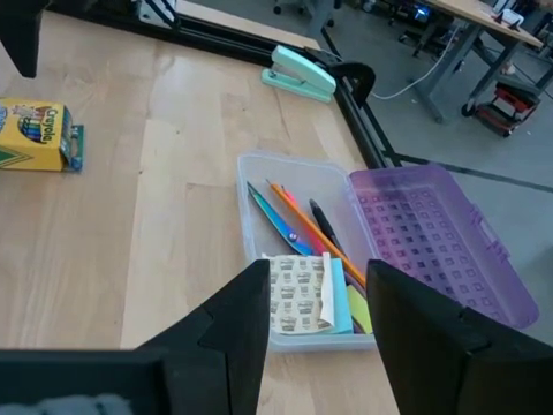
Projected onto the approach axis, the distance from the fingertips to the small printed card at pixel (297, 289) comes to 178 mm.
